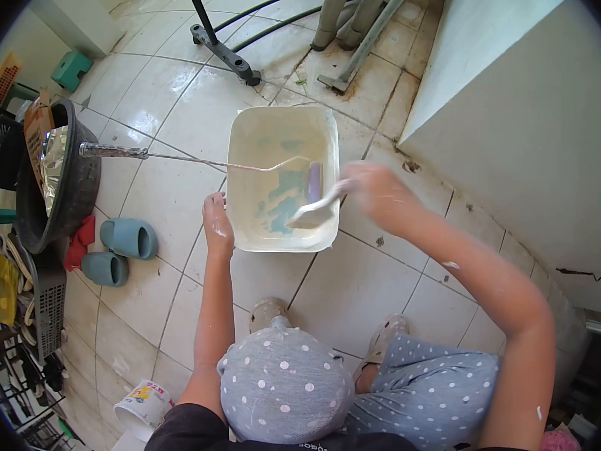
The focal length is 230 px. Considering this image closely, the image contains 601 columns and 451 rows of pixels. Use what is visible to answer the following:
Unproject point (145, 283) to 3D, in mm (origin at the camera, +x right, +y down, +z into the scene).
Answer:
(-482, 180, 584)

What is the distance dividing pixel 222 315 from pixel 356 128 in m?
0.569

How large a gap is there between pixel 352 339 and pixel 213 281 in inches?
16.90

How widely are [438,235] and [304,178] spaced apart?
1.330ft

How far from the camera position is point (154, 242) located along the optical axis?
568 millimetres

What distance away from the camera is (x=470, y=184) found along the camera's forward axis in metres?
0.581

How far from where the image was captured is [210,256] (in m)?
0.388

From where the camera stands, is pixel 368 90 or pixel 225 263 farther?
pixel 368 90

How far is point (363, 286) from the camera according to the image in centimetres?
58.7

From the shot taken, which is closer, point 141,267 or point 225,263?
point 225,263

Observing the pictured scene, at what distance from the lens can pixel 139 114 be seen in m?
0.608

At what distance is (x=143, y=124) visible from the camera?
604 mm

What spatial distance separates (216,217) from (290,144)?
0.286 meters

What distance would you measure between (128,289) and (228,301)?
47.8 cm

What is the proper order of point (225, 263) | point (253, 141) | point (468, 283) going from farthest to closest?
point (253, 141), point (225, 263), point (468, 283)

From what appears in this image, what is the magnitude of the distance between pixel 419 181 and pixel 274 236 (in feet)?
1.426

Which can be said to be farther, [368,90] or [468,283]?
[368,90]

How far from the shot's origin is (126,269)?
0.572 metres

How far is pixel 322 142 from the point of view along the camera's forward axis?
54.4cm

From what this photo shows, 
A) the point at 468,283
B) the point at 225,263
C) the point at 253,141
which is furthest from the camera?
the point at 253,141

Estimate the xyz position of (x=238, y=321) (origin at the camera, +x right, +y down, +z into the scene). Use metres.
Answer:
(-0.170, 0.262, 0.579)

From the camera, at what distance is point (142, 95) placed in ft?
2.008

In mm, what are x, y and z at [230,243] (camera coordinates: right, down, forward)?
(-127, 32, 404)
